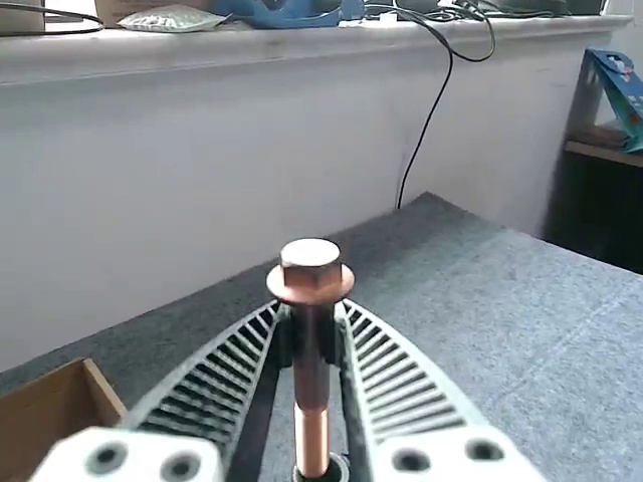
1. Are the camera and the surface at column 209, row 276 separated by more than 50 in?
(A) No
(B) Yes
(A) No
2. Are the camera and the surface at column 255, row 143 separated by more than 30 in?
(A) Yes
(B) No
(B) No
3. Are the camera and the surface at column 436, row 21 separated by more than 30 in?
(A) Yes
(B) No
(B) No
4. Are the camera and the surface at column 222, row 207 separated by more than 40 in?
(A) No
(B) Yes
(A) No
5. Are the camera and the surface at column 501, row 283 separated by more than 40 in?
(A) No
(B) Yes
(A) No
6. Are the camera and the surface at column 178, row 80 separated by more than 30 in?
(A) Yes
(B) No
(B) No
